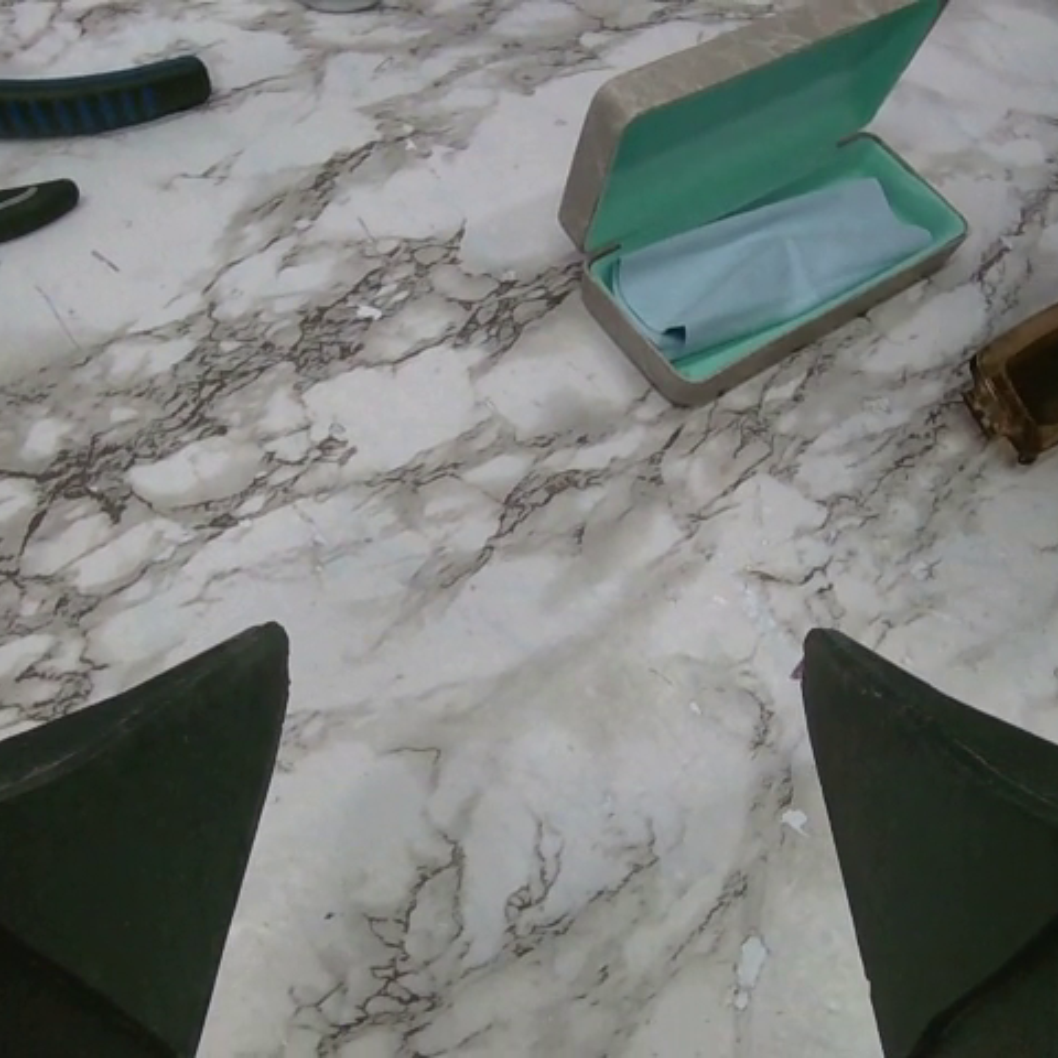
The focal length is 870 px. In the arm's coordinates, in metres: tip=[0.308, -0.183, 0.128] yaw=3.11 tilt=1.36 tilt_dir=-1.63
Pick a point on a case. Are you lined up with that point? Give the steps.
Case: at (748, 120)
Spot straight below the gripper: (496, 787)
Gap right in the picture ≈ 0.073 m
Gap up in the picture ≈ 0.219 m
Picture right, in the arm's axes = (cos(yaw), sin(yaw)) = (cos(3.11), sin(3.11)) = (-1.000, 0.032)
Picture up, in the arm's axes = (-sin(yaw), cos(yaw)) = (-0.032, -1.000)
Move = gap right × picture right + gap up × picture up = 0.073 × (-1.000, 0.032) + 0.219 × (-0.032, -1.000) = (-0.080, -0.217) m
New position = tip + move = (0.308, -0.183) + (-0.080, -0.217) = (0.228, -0.400) m
Length of the move = √((-0.080)² + (-0.217)²) = 0.231 m
Lined up (within 0.02 m)? 0.231 ≥ 0.02, so no
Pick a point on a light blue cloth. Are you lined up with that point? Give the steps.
Light blue cloth: at (704, 287)
Spot straight below the gripper: (496, 787)
Gap right in the picture ≈ 0.067 m
Gap up in the picture ≈ 0.181 m
Picture right, in the arm's axes = (cos(yaw), sin(yaw)) = (cos(3.11), sin(3.11)) = (-1.000, 0.032)
Picture up, in the arm's axes = (-sin(yaw), cos(yaw)) = (-0.032, -1.000)
Move = gap right × picture right + gap up × picture up = 0.067 × (-1.000, 0.032) + 0.181 × (-0.032, -1.000) = (-0.073, -0.179) m
New position = tip + move = (0.308, -0.183) + (-0.073, -0.179) = (0.235, -0.362) m
Length of the move = √((-0.073)² + (-0.179)²) = 0.193 m
Lined up (within 0.02 m)? 0.193 ≥ 0.02, so no
